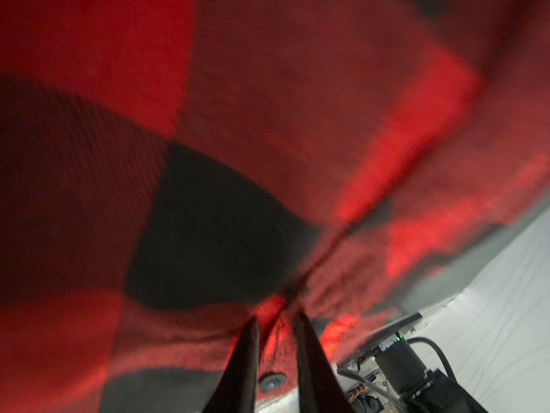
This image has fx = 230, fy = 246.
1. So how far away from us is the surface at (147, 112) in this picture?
1.6 inches.
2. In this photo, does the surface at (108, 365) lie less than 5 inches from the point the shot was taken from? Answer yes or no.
Yes
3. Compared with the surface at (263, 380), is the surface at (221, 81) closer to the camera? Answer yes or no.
Yes
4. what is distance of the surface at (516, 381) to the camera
About 18.5 inches from the camera.
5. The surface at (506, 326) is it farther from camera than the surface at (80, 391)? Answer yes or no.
Yes
